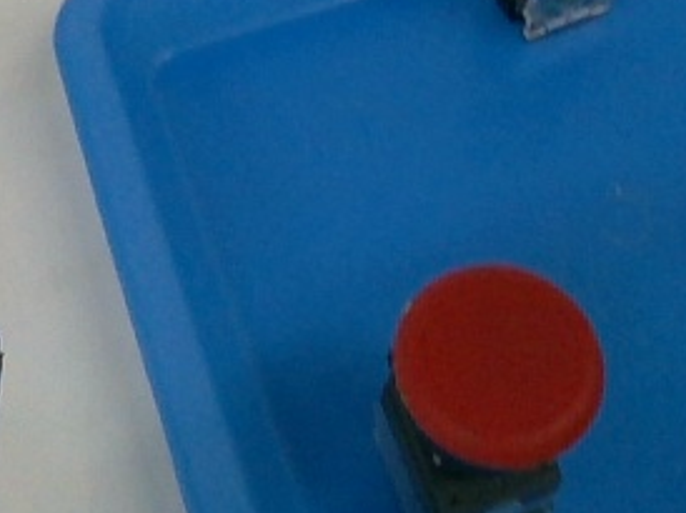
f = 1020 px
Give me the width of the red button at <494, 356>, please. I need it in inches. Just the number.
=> 1.5
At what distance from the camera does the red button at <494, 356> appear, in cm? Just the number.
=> 18.4
